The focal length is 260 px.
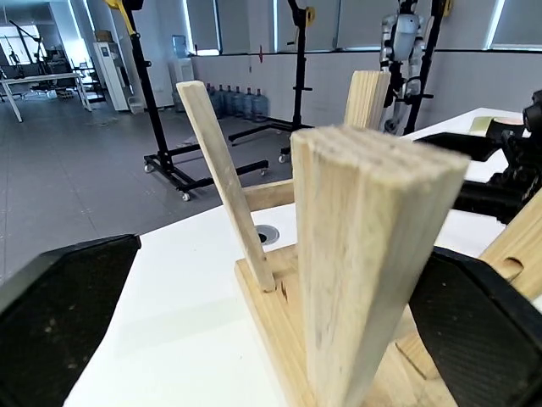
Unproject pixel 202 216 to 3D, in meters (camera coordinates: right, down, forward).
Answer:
(-0.126, -0.010, 0.474)

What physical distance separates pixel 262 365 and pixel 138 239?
204mm

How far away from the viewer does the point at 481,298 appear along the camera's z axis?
0.197 feet

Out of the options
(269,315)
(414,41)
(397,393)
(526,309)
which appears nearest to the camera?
(526,309)

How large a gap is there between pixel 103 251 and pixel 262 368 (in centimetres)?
21.8

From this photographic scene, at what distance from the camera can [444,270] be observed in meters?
0.068

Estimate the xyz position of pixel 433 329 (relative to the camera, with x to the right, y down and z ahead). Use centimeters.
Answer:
(4.5, 3.0, 7.2)

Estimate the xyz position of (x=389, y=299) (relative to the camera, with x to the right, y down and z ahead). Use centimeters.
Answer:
(3.8, 2.5, 8.2)

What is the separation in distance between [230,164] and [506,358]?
0.649 ft

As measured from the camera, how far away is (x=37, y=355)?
0.179ft

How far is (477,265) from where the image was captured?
0.213ft

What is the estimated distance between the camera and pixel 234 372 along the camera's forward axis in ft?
0.799

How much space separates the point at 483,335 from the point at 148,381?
0.887ft

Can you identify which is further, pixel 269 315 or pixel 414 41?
pixel 414 41

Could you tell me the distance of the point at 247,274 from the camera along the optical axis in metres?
0.315

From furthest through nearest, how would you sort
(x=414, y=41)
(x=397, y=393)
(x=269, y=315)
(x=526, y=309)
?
(x=414, y=41) → (x=269, y=315) → (x=397, y=393) → (x=526, y=309)

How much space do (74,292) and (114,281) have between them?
0.054ft

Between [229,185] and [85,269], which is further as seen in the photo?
[229,185]

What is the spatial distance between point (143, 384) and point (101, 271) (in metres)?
0.221

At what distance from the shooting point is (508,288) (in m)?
0.062

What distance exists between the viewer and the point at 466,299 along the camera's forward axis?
0.063m

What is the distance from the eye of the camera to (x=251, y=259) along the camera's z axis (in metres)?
0.261
